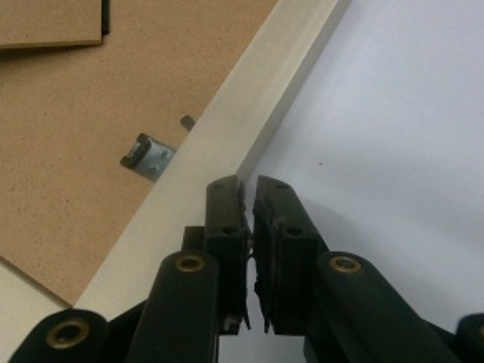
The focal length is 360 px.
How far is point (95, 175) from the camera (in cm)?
12.8
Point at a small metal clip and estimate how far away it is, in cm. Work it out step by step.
Location: (147, 157)
Edges: (137, 173), (157, 142)
Size in pixels = √((157 − 137)² + (173 − 142)²) = 37 px
Actual size ≈ 1.3 cm
Distance = focal length × actual size ÷ size in pixels = 360 × 1.3 ÷ 37 = 12.6 cm
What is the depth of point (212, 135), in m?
0.118
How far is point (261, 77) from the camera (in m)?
0.126
